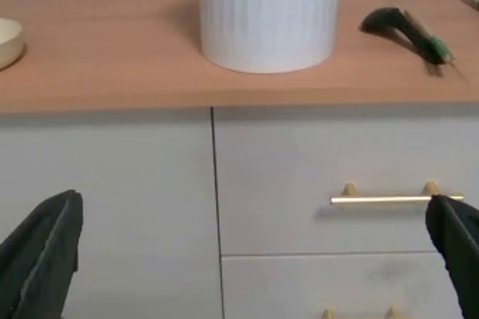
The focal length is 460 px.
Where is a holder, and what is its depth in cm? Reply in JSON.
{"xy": [270, 17], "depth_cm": 42.5}
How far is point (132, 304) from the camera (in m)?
0.68
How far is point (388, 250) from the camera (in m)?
0.60
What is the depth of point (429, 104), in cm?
45.9
